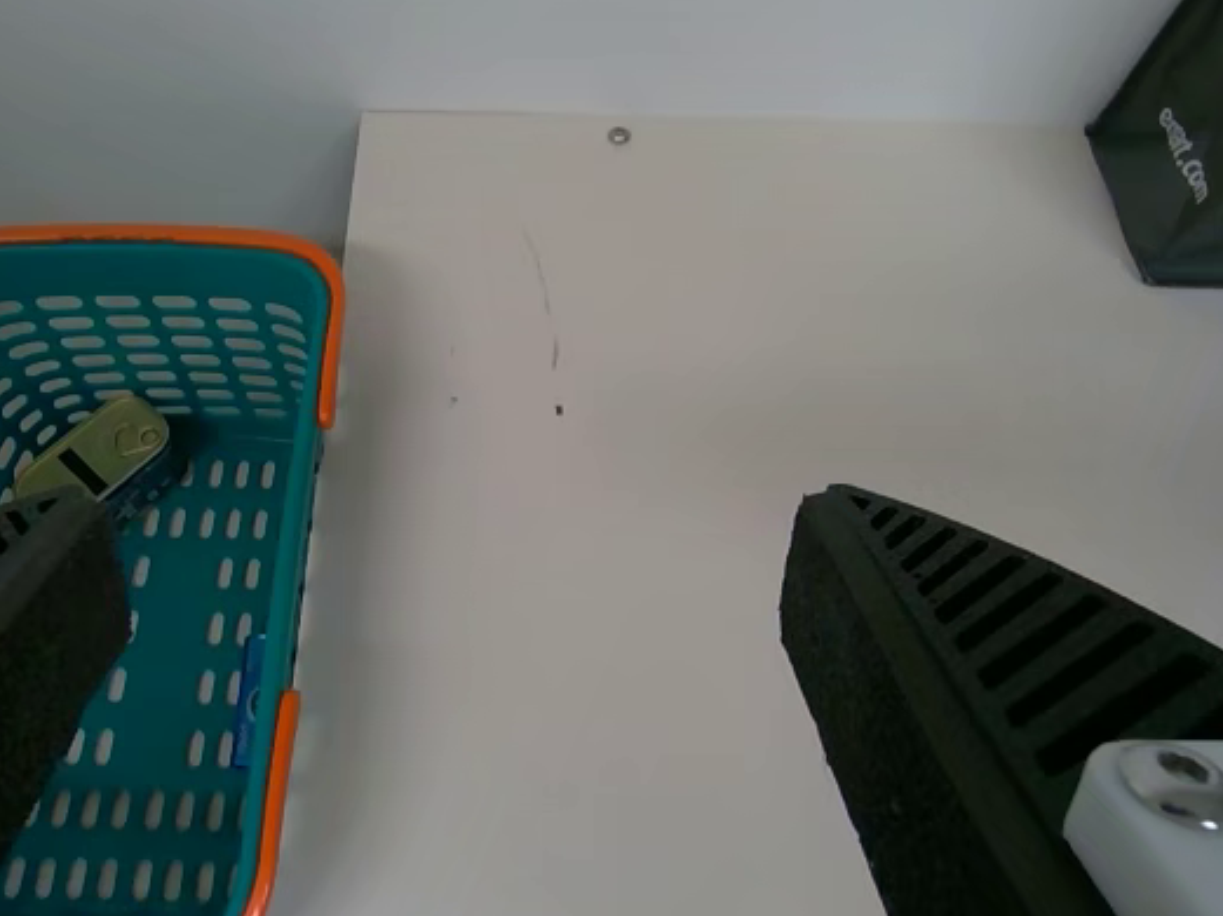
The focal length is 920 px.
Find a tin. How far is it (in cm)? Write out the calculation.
Location: (102, 452)
Opposite edges: (68, 432), (137, 512)
Apparent span = √((137 - 68)² + (512 - 432)²) = 106 px
Real span ≈ 6.9 cm
Distance from the camera = focal length × real span / apparent span = 920 × 6.9 / 106 = 59.9 cm
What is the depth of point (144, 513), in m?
0.628
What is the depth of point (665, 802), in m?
0.414
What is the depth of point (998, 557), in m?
0.094
